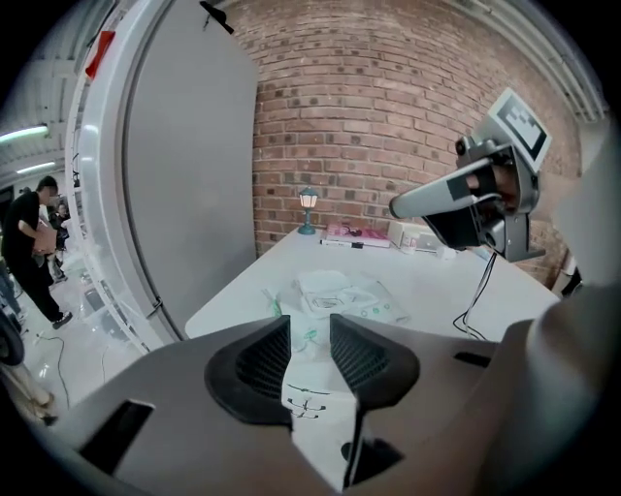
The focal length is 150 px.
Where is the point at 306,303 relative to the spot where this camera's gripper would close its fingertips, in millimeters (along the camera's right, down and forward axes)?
(-12, 23, 76)

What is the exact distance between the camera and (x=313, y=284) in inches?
8.93

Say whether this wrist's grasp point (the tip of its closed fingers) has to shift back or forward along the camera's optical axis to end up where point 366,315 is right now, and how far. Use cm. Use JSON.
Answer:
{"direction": "forward", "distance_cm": 5.5}

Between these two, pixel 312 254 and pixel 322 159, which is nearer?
pixel 312 254

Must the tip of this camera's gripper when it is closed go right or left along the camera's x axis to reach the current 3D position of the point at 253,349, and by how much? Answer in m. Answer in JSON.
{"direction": "left", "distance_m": 0.035}

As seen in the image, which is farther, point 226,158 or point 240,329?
point 226,158

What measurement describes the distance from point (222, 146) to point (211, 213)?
0.22m

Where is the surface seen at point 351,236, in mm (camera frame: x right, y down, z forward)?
(151, -34, 510)

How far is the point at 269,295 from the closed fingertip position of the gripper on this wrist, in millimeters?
115

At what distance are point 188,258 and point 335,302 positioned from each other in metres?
0.39

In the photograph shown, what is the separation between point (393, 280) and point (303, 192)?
43.2 cm

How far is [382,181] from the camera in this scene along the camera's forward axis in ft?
1.84

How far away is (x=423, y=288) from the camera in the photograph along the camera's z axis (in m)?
0.28

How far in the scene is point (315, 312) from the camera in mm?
170

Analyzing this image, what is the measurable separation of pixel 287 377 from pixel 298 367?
1.7 centimetres

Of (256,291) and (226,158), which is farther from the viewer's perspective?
(226,158)

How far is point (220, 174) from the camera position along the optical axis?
15.84 inches

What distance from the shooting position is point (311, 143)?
0.56 m

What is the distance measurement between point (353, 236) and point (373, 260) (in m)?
0.13

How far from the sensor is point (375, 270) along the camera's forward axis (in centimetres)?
35.3

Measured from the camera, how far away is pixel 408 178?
1.754ft

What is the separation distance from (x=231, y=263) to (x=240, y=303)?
35.6 cm

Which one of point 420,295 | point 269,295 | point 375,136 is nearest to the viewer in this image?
point 269,295

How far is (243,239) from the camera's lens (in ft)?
1.93

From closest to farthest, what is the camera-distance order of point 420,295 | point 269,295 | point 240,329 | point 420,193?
point 240,329
point 420,193
point 269,295
point 420,295

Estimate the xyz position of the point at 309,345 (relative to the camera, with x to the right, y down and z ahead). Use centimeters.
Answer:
(0.0, 10.9, 14.3)

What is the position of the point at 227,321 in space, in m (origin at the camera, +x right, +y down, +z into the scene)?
(-0.122, 0.112, 0.187)
